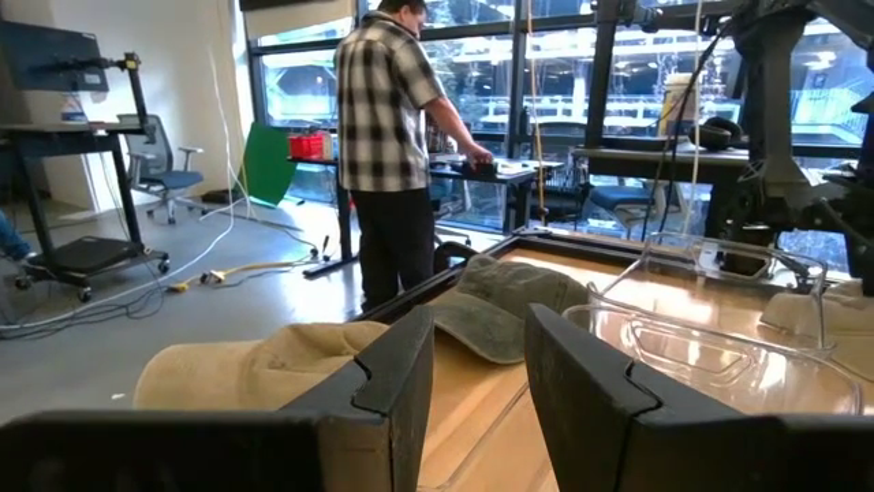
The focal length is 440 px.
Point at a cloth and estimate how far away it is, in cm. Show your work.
Position in the image: (387, 79)
Opposite edges: (339, 104), (435, 99)
Apparent size = √((435 - 339)² + (104 - 99)²) = 96 px
Physical size ≈ 31.9 cm
Depth = focal length · physical size / apparent size = 440 · 31.9 / 96 = 146.2 cm
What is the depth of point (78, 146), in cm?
246.7
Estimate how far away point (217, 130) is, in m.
4.543
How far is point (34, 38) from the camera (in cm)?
220.5
